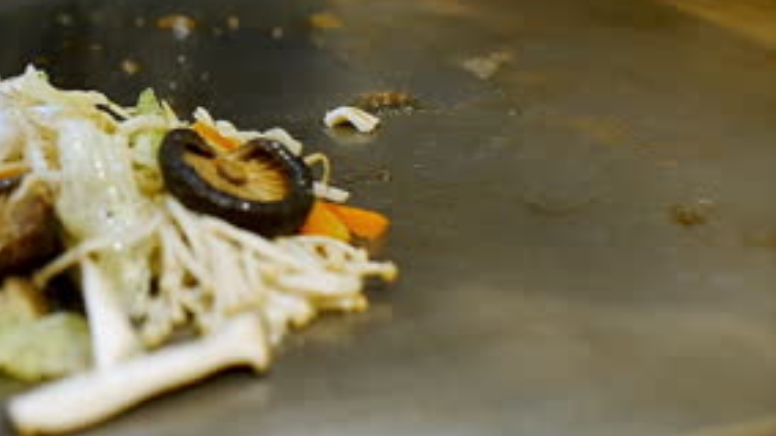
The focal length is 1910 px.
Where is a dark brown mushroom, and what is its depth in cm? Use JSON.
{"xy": [239, 182], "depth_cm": 71.0}
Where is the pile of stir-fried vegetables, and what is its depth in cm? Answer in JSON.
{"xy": [47, 228], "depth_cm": 67.2}
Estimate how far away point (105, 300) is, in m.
0.650
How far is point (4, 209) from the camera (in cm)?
68.4
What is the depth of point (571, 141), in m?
0.815
